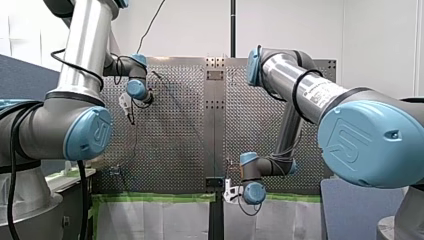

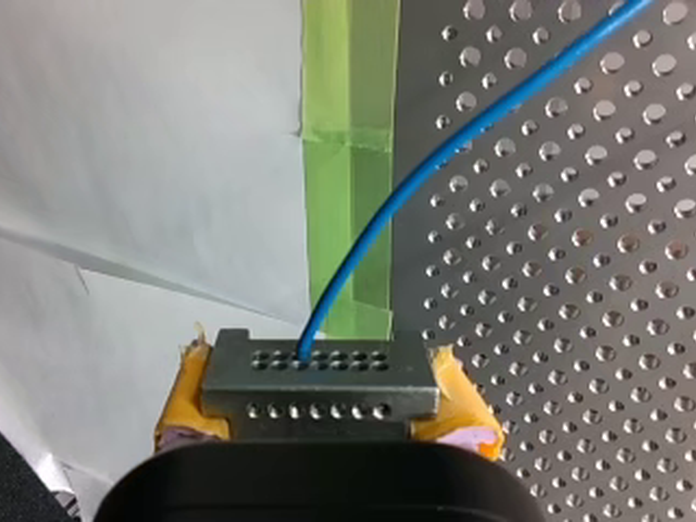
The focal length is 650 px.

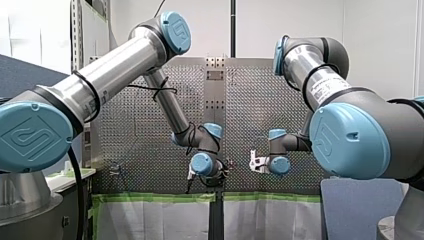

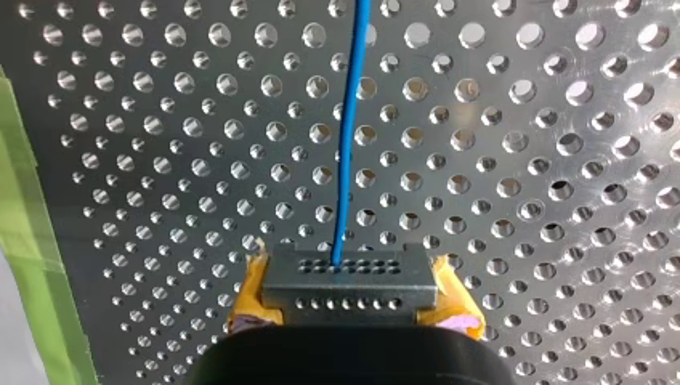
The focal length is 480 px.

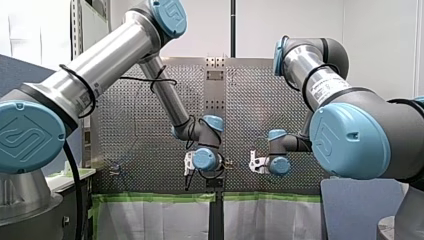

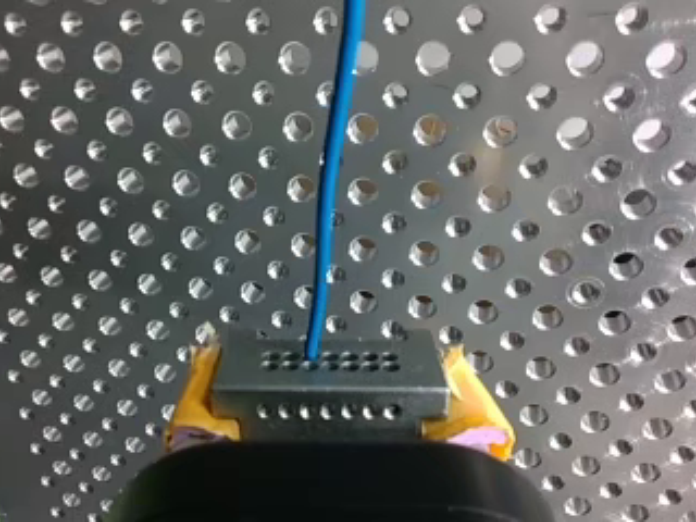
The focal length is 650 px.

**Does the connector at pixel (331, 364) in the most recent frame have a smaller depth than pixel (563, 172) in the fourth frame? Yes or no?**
Yes.

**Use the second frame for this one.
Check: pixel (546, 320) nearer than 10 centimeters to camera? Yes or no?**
No.

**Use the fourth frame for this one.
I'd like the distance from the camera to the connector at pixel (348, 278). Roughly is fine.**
About 12 centimeters.

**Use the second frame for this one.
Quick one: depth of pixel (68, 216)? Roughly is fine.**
About 45 centimeters.

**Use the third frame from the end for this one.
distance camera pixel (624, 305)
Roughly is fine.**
About 22 centimeters.

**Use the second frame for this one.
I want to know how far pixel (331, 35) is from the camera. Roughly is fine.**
About 33 centimeters.

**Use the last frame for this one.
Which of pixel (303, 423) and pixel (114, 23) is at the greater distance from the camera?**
Pixel (114, 23).

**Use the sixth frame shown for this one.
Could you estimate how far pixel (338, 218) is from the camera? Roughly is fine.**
About 22 centimeters.

